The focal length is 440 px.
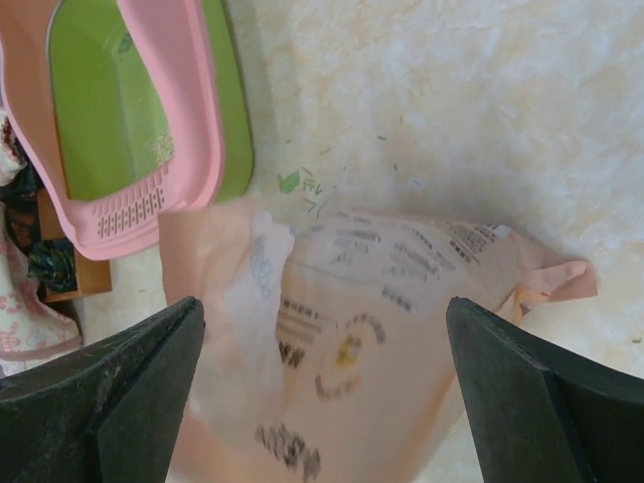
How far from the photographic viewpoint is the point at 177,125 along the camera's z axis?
41.4cm

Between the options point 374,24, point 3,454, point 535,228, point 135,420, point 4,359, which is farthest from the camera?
point 4,359

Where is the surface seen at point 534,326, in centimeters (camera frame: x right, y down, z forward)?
(17.1, 6.8, 34.0)

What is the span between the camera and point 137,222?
1.550 ft

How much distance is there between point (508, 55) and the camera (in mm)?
352

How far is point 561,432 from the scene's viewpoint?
75 millimetres

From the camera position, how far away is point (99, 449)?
0.274 feet

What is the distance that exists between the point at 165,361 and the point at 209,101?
0.359 m

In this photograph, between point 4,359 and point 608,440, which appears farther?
point 4,359

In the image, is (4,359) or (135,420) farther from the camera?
(4,359)

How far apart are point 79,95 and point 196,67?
0.915 feet

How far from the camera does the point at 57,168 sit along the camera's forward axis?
0.561 meters

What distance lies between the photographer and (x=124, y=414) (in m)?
0.094

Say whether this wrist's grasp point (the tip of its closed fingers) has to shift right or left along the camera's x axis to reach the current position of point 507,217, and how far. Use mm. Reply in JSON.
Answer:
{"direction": "right", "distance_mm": 151}

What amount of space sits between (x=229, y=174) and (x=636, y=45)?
0.368 meters

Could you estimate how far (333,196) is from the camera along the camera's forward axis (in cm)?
44.5

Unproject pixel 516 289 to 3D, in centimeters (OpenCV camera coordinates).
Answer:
(14.0, 3.4, 30.6)

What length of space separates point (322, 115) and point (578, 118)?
0.238 m

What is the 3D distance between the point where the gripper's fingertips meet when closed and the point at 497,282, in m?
0.162

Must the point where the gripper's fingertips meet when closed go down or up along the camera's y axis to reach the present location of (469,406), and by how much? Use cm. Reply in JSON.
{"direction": "down", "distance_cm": 2.7}

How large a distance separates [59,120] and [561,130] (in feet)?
1.960

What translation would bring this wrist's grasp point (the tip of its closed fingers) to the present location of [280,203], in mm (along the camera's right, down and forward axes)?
(-48, -63, 336)

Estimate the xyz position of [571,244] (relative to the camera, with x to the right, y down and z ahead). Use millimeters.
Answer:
(192, 2, 326)

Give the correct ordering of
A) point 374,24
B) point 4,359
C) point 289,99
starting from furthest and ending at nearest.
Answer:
point 4,359 → point 289,99 → point 374,24

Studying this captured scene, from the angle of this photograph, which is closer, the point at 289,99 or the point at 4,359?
the point at 289,99

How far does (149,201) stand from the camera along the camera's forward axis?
0.462 m

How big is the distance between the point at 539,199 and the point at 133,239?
1.339 feet
